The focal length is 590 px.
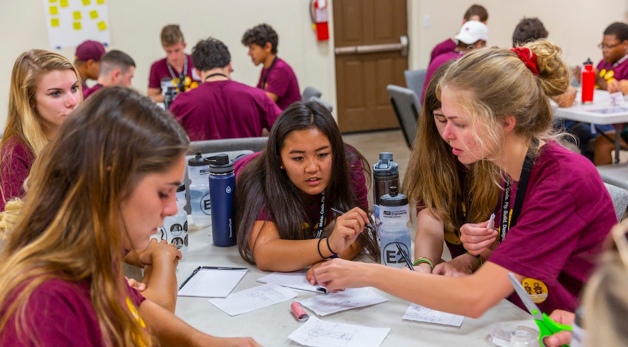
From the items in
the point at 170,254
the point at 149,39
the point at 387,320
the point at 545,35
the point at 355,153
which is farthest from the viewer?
the point at 149,39

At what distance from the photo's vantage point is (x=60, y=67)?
2389 mm

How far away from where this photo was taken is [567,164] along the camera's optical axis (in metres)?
1.46

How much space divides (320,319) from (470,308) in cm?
38

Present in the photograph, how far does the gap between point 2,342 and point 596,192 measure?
1303 millimetres

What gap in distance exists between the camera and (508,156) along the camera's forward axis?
159 centimetres

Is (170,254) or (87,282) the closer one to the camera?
(87,282)

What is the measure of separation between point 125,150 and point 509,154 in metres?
1.03

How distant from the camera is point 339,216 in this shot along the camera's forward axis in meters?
1.83

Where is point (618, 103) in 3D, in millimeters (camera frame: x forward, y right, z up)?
(3881, 1993, 456)

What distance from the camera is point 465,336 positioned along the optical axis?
4.65 feet

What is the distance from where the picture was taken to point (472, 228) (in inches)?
65.7

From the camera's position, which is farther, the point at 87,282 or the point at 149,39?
the point at 149,39

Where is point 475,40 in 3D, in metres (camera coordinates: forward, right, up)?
(4.61, 1.26, 1.03)

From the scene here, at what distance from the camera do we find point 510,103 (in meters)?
1.51

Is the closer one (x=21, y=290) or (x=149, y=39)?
(x=21, y=290)

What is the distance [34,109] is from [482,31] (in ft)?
11.3

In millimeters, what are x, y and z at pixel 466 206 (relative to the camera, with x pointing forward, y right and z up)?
(2006, 515, -112)

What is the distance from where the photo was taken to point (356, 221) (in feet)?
5.74

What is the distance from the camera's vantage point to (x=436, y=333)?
1.44 m

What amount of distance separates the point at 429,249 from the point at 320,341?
637 mm

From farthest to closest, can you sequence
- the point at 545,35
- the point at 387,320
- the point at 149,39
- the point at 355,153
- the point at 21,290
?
the point at 149,39, the point at 545,35, the point at 355,153, the point at 387,320, the point at 21,290

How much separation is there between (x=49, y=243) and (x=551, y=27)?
7.61m
